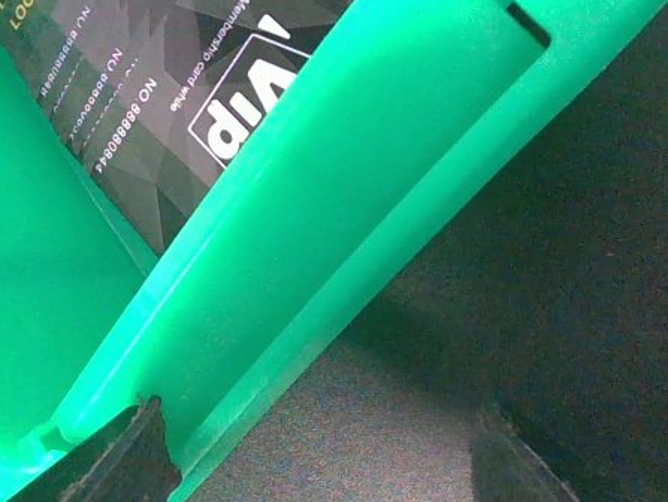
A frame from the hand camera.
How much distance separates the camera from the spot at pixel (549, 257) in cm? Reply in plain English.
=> I'd estimate 9.8 cm.
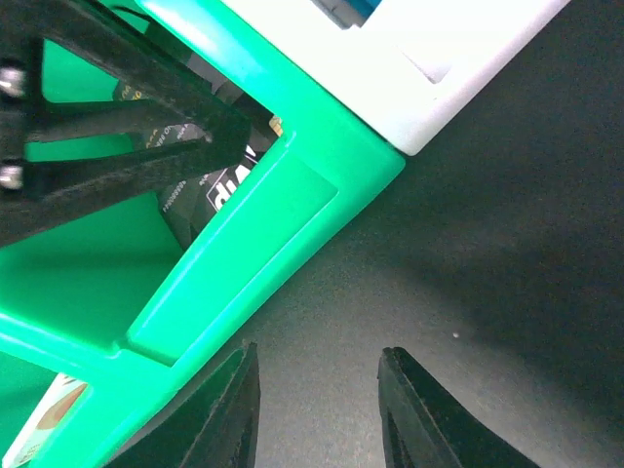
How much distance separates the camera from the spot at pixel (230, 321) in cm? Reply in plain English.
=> I'd estimate 12.2 cm.
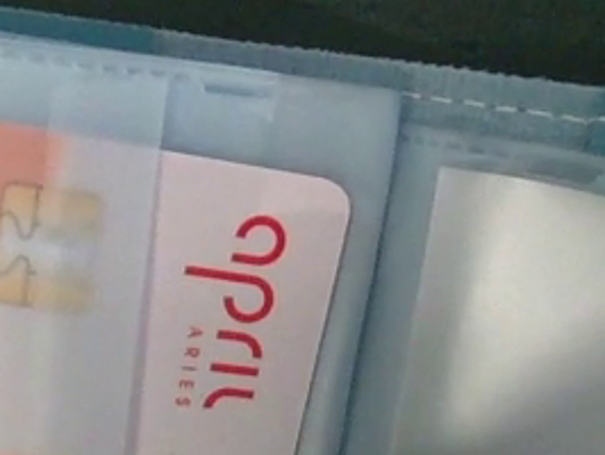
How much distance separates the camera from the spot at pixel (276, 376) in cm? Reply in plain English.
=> I'd estimate 8.3 cm.
